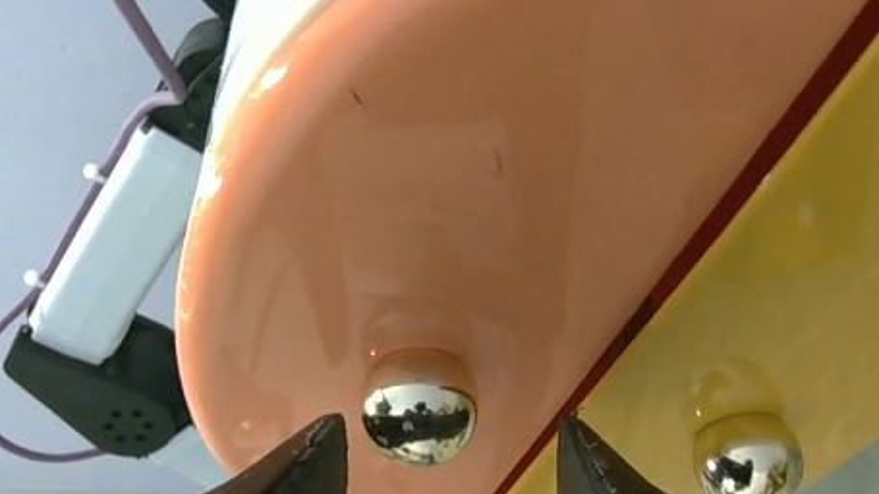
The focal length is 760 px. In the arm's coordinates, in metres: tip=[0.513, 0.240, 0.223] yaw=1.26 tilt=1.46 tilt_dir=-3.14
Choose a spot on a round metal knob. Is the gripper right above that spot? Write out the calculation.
Round metal knob: pixel (746, 456)
Where the gripper would land: (679, 449)
Gap right in the image ≈ 0.009 m
Gap up in the image ≈ -0.002 m
Image right, in the arm's axes = (cos(yaw), sin(yaw)) = (cos(1.26), sin(1.26)) = (0.306, 0.952)
Image up, in the arm's axes = (-sin(yaw), cos(yaw)) = (-0.952, 0.306)
Move = gap right × image right + gap up × image up = 0.009 × (0.306, 0.952) + (-0.002) × (-0.952, 0.306) = (0.005, 0.008) m
Goal = tip + move = (0.513, 0.240) + (0.005, 0.008) = (0.518, 0.248) m
Distance to move = √(0.005² + 0.008²) = 0.009 m
Lined up (within 0.02 m)? 0.009 < 0.02, so yes
